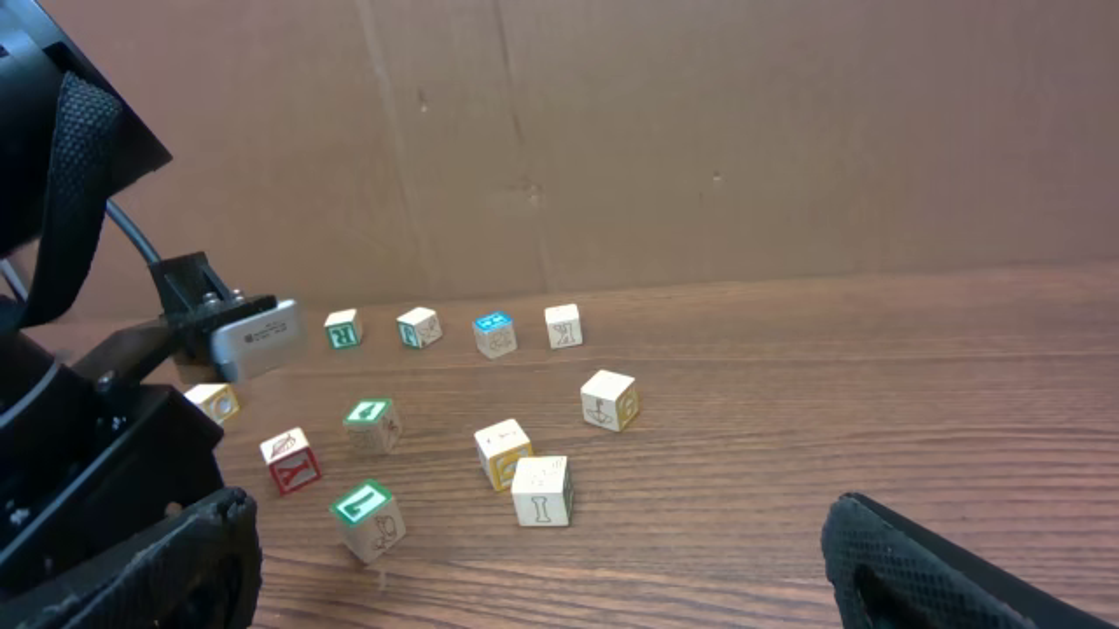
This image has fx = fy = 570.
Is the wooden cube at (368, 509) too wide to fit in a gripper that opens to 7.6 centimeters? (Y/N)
N
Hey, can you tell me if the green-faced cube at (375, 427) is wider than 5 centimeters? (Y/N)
N
